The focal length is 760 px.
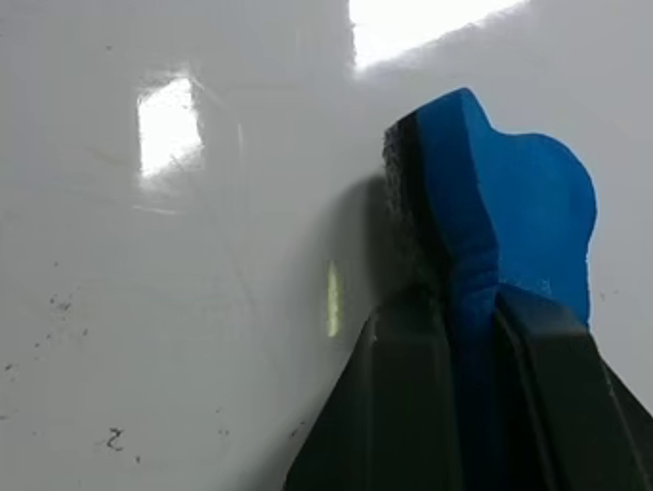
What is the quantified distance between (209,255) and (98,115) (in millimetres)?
28

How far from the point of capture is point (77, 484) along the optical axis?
0.10m

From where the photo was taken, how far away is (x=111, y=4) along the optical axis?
125mm

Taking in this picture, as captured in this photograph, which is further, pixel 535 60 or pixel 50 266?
pixel 535 60

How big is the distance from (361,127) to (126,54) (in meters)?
0.04

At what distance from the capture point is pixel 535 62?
0.14 m

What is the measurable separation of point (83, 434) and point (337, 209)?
4.9cm

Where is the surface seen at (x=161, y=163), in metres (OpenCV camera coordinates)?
(-0.025, -0.013, 0.117)

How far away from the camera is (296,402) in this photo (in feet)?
0.35

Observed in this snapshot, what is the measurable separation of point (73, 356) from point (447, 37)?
84mm

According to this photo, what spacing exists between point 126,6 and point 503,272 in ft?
0.25

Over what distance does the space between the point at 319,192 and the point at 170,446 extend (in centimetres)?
4.4

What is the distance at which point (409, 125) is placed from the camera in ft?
0.34

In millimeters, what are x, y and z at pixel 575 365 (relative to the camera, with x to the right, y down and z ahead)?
(25, 12, 73)

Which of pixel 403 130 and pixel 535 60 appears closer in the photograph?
pixel 403 130

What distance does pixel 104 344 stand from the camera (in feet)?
0.34

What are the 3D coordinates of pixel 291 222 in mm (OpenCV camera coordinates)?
(-5, -4, 117)

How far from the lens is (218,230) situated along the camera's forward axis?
0.11 m

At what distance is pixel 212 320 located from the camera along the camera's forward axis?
0.358 feet

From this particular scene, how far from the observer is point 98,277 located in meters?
0.11
